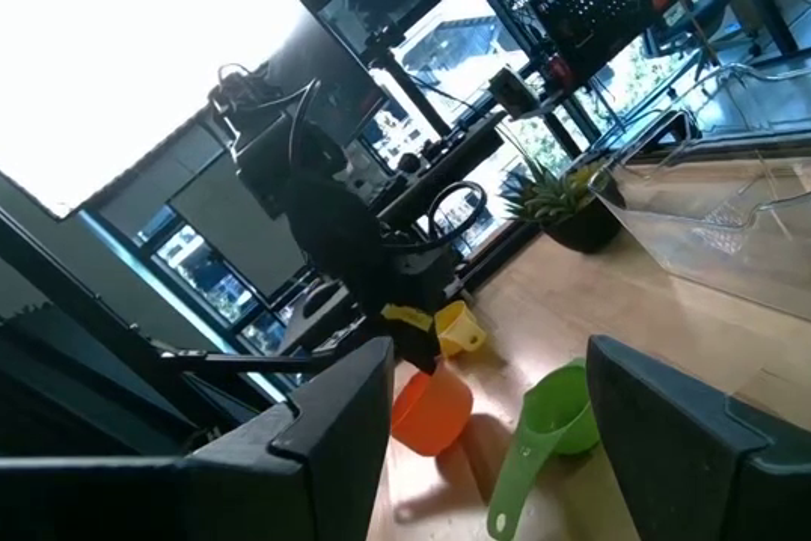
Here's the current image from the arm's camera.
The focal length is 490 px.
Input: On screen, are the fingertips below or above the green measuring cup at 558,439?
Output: above
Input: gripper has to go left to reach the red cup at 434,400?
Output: yes
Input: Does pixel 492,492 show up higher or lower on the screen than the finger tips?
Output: lower
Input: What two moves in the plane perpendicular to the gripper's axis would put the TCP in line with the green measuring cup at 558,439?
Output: right by 6.2 cm and down by 16.3 cm
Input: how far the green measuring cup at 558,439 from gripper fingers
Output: 24.4 cm
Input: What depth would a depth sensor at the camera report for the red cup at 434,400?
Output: 45.6 cm
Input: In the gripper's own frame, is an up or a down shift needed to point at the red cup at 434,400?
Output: down
